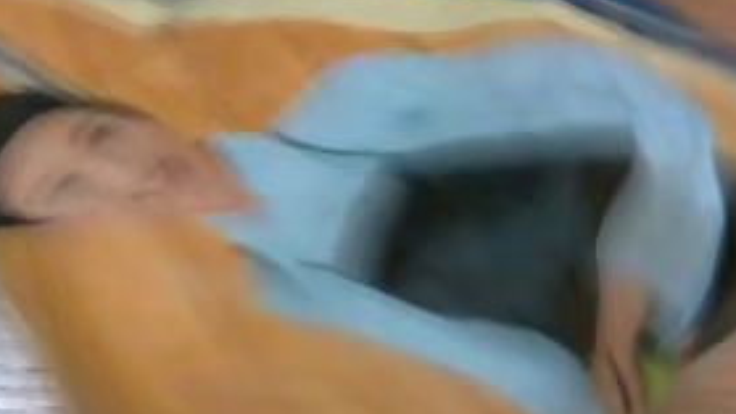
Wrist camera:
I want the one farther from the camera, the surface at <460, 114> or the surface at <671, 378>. The surface at <671, 378> is deeper.
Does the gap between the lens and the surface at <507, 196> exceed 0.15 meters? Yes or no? No.
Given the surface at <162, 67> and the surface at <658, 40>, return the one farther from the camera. The surface at <658, 40> is further.
